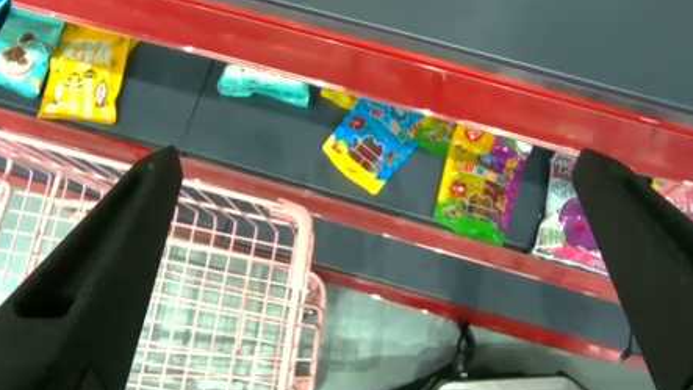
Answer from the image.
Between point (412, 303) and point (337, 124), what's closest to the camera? Point (337, 124)
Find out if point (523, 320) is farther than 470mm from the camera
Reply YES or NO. YES
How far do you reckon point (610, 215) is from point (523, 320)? Around 975mm
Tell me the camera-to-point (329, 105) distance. Around 737mm
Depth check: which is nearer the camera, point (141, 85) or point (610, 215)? Point (610, 215)
